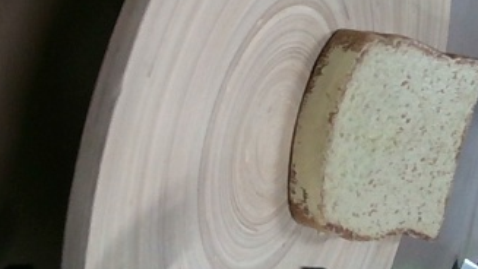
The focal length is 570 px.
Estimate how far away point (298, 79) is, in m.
0.260
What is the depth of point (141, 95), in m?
0.135
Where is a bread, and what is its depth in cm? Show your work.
Location: (388, 103)
Edges: (349, 238), (408, 38)
Apparent size = √((408 - 349)² + (238 - 38)²) = 209 px
Actual size ≈ 10.7 cm
Depth = focal length · actual size / apparent size = 570 · 10.7 / 209 = 29.2 cm
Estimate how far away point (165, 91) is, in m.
0.157
